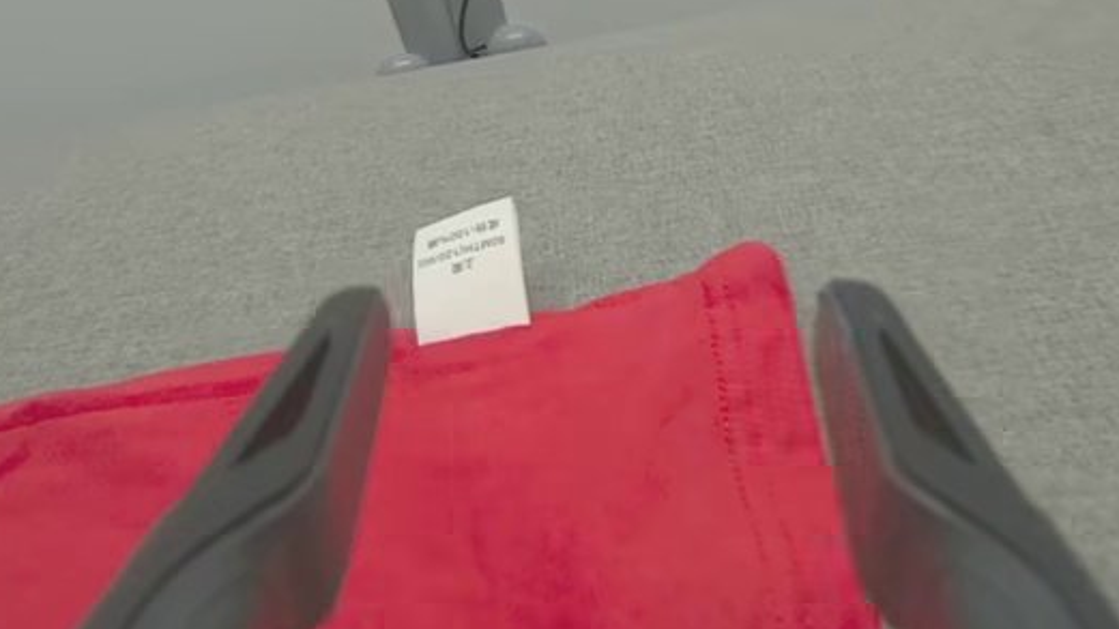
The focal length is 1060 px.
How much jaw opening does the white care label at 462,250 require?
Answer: My estimate is 2.5 cm.
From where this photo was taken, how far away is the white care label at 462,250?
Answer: That's 24.0 cm.
